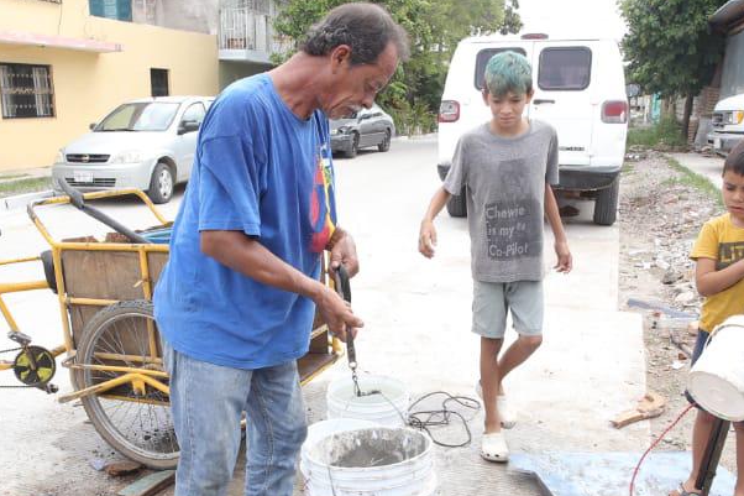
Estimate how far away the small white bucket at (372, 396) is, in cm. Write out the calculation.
Opposite edges: (325, 393), (409, 402)
Real span ≈ 35.1 cm
Apparent span = √((409 − 325)² + (402 − 393)²) = 84 px
Focal length ≈ 810 px
Depth = focal length × real span / apparent span = 810 × 35.1 / 84 = 338.5 cm
